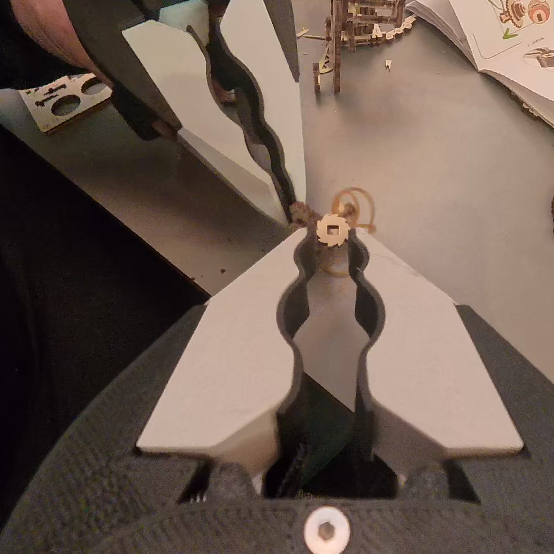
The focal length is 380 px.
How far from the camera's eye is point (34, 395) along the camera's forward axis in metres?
0.23

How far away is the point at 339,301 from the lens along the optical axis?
0.19 metres

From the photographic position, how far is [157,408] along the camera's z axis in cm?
7.4

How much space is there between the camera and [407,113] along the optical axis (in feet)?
0.74

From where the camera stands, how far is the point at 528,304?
0.528 ft

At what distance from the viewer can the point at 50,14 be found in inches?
7.43

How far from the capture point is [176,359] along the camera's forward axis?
0.08 metres

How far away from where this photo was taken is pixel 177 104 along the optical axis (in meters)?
0.17
